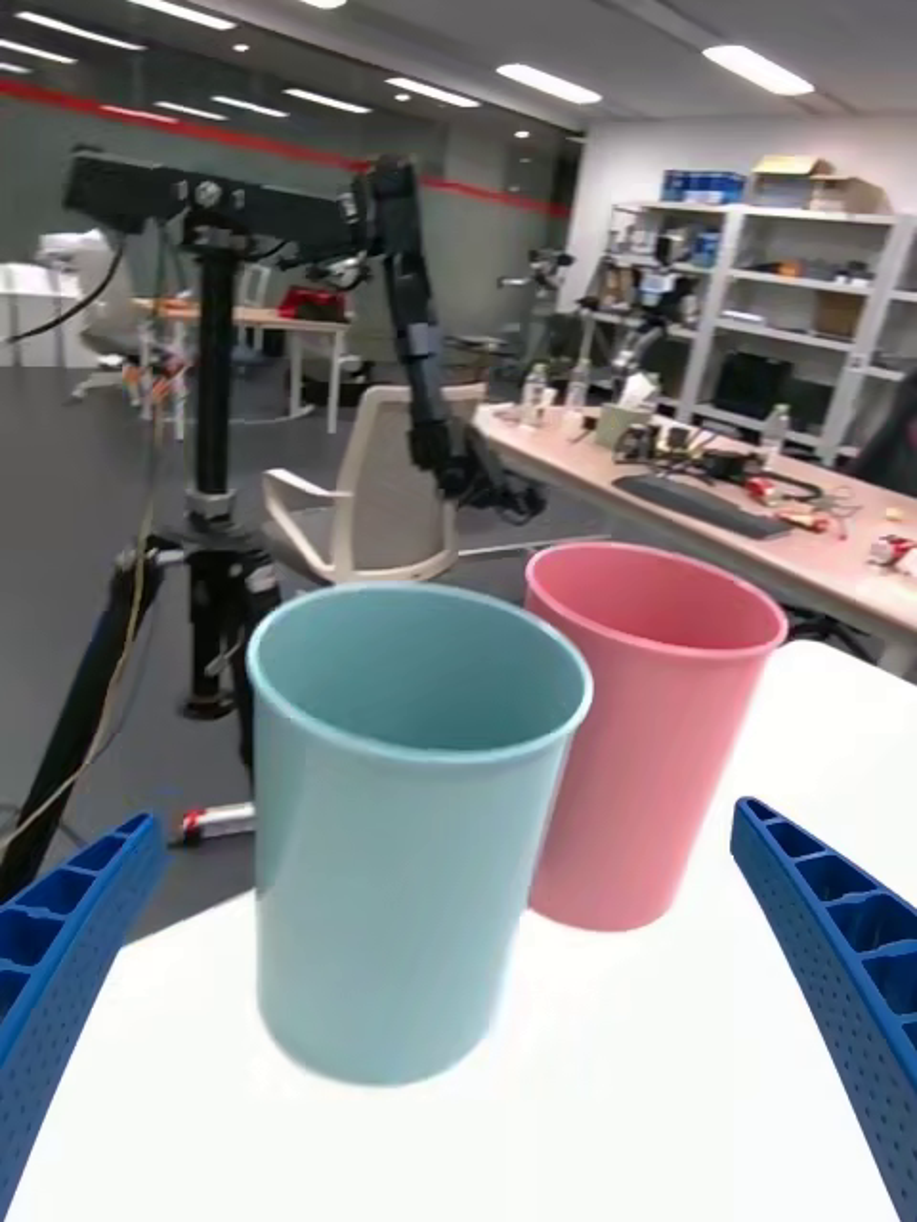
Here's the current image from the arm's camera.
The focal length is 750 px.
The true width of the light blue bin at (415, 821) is 13.8 centimeters.
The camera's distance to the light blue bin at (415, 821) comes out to 30.4 centimeters.
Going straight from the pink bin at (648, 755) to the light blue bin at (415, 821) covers 18.4 centimeters.
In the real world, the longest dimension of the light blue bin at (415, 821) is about 26.6 centimeters.
